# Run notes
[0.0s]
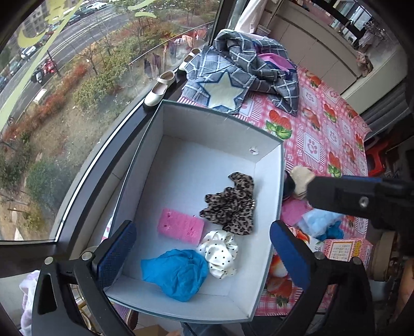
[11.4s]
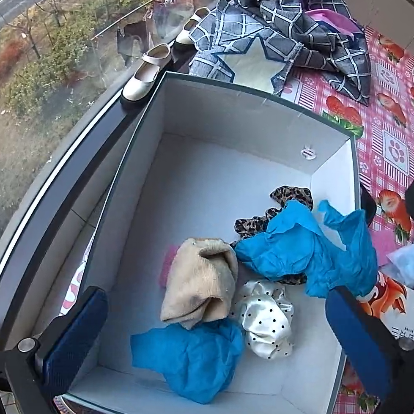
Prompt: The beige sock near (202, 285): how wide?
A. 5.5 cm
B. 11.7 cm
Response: A. 5.5 cm

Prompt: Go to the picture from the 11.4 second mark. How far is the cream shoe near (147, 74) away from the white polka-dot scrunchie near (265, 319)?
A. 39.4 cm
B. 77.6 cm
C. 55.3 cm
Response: B. 77.6 cm

